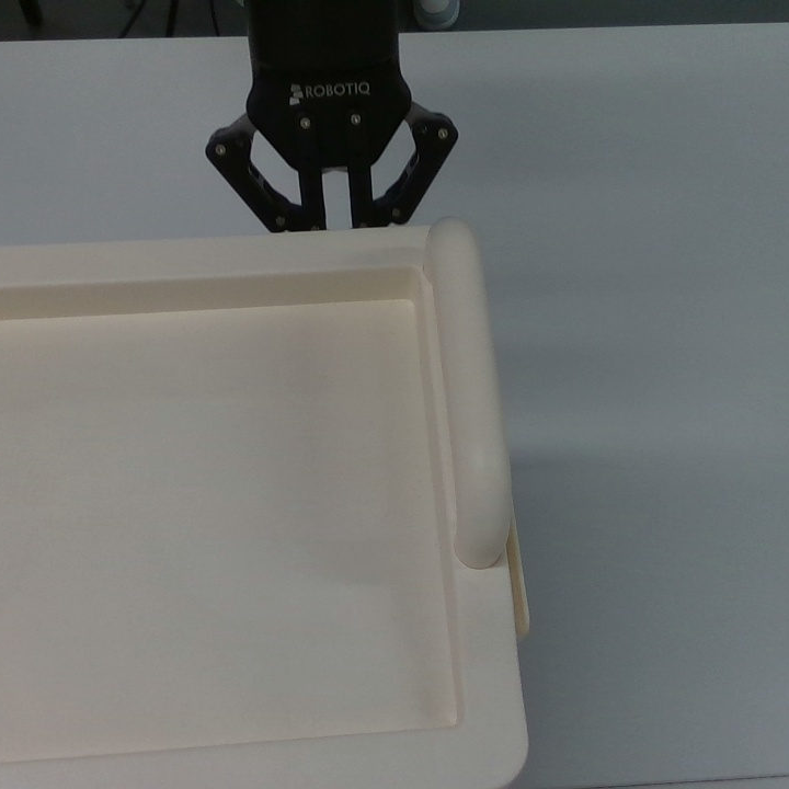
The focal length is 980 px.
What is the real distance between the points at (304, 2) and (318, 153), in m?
0.078
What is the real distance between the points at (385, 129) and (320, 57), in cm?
5.6
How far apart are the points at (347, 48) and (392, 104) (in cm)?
4.5
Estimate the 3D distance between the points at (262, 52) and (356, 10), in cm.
5.0
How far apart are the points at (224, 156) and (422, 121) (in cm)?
10.3
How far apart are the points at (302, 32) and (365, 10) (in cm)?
3.1
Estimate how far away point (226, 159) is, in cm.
49.9
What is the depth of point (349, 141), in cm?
49.2
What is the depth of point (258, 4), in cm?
45.7
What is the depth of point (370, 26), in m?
0.458
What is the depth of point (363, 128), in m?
0.489
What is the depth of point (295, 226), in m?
0.521
